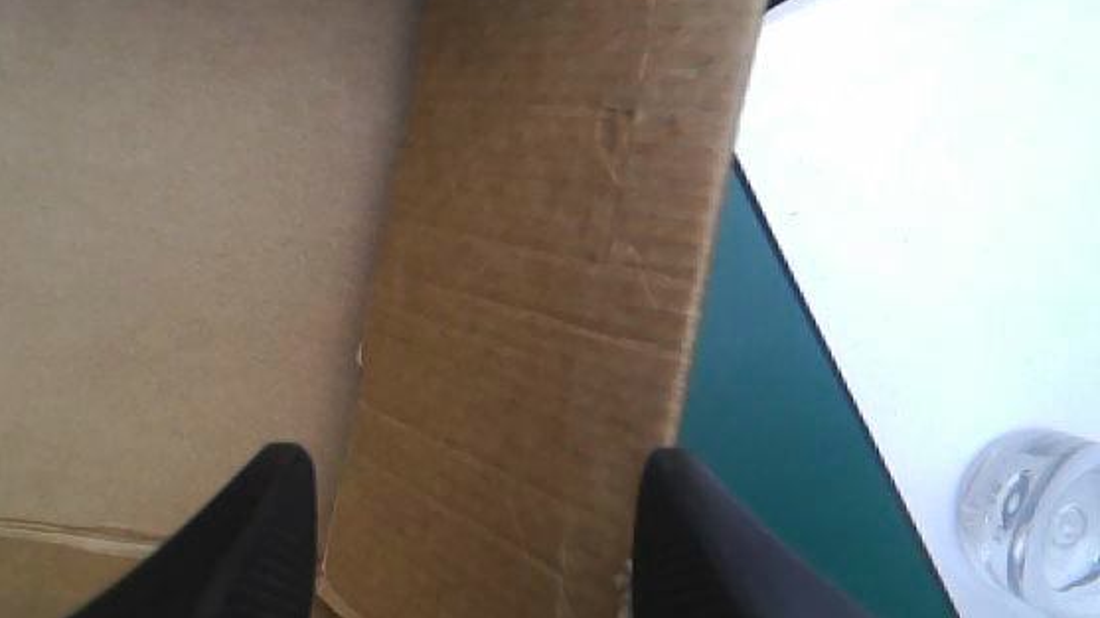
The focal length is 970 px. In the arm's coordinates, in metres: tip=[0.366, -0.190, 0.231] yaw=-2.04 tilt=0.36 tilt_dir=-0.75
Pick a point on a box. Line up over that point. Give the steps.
Box: pixel (115, 188)
Spot straight below the gripper: (411, 360)
Gap right in the picture ≈ -0.081 m
Gap up in the picture ≈ 0.047 m
Picture right, in the arm's axes = (cos(yaw), sin(yaw)) = (cos(-2.04), sin(-2.04)) = (-0.452, -0.892)
Picture up, in the arm's axes = (-sin(yaw), cos(yaw)) = (0.892, -0.452)
Move = gap right · picture right + gap up · picture up = -0.081 · (-0.452, -0.892) + 0.047 · (0.892, -0.452) = (0.079, 0.051) m
Target = tip + move = (0.366, -0.190) + (0.079, 0.051) = (0.445, -0.139) m
Length of the move = √(0.079² + 0.051²) = 0.094 m
Lined up already (within 0.02 m)? 0.094 ≥ 0.02, so no
